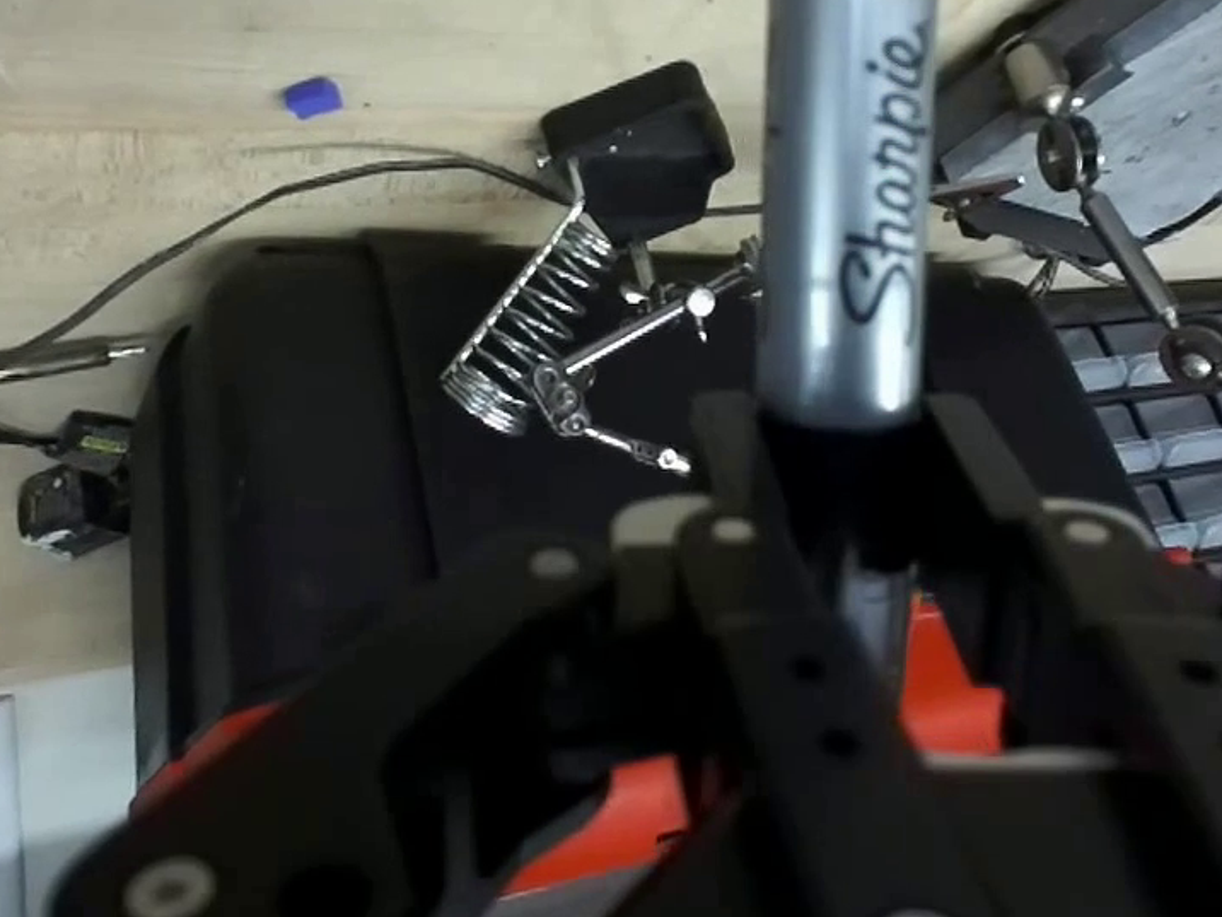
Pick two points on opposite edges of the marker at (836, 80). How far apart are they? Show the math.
Actual size: about 2.0 cm
Endpoints: (767, 78), (934, 83)
Size in pixels = sqrt((934 - 767)^2 + (83 - 78)^2) = 167 px
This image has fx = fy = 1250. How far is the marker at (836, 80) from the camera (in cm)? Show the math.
Distance from the camera = focal length * actual size / size in pixels = 1250 * 2.0 / 167 = 15.0 cm
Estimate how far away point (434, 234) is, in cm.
46.8
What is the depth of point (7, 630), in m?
0.593
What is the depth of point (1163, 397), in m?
0.703
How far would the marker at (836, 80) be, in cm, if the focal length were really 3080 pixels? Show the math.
Distance from the camera = focal length * actual size / size in pixels = 3080 * 2.0 / 167 = 36.9 cm
